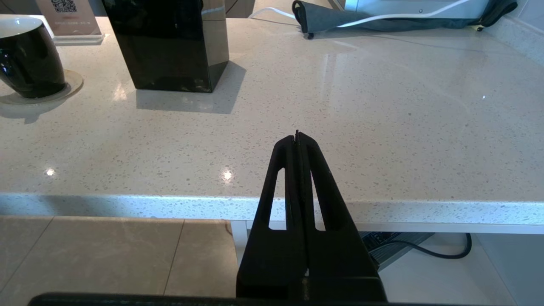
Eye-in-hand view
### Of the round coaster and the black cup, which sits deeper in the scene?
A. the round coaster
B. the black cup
A

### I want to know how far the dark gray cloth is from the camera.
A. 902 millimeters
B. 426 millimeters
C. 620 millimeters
C

